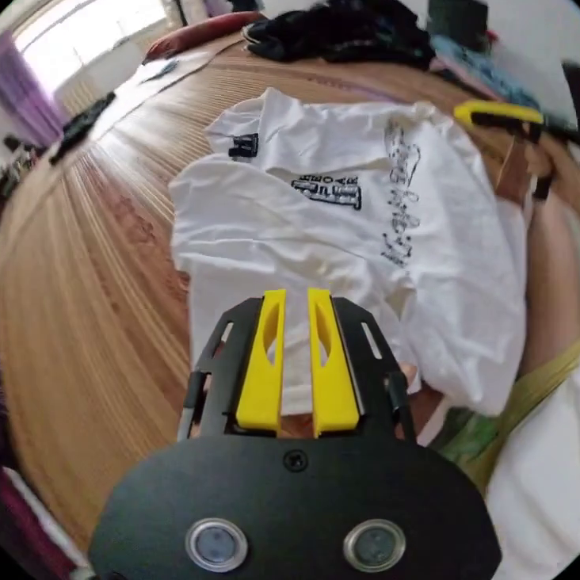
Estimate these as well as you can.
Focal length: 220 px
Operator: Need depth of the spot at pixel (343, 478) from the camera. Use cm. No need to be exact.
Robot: Approx. 4 centimeters.
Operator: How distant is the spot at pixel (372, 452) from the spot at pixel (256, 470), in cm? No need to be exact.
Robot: Approx. 3 centimeters.
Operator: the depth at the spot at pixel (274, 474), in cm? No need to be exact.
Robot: Approx. 4 centimeters.
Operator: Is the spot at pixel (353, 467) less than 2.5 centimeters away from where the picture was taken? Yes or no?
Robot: No.
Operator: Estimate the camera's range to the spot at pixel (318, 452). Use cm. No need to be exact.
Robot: Approx. 5 centimeters.
